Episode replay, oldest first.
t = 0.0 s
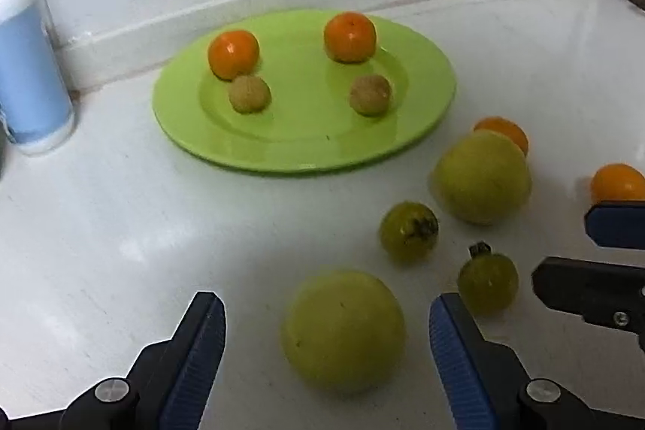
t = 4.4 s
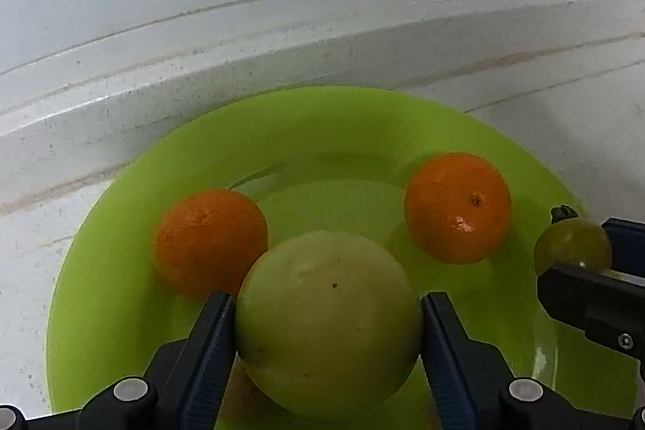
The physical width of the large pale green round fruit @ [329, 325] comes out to 4.4 cm.
